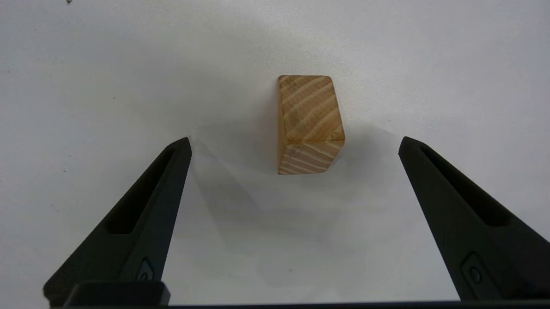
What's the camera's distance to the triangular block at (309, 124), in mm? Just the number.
118

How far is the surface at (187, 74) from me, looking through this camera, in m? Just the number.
0.122

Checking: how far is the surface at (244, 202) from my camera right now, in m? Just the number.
0.147

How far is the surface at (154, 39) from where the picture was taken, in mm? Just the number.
116

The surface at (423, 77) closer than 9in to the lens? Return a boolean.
True

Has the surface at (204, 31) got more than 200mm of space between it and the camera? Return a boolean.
False

